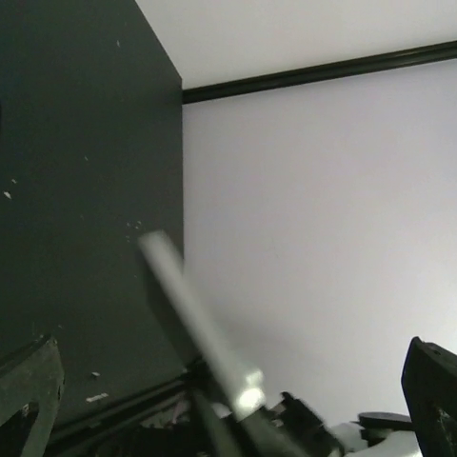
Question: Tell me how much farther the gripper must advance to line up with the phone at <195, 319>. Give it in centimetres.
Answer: around 2.3cm

